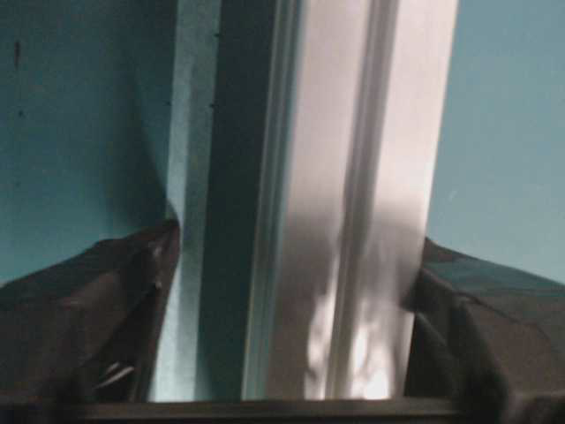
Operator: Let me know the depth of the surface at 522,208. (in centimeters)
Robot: Its depth is about 15.9 cm.
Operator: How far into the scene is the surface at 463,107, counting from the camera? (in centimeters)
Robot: I'd estimate 15.2 cm.
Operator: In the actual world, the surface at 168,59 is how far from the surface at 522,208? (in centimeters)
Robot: Estimated: 10.6 cm.
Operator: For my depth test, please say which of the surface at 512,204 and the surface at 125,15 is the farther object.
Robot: The surface at 512,204 is more distant.
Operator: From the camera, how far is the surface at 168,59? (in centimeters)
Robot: 14.0 cm.
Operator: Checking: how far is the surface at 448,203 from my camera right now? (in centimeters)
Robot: I'd estimate 15.7 cm.
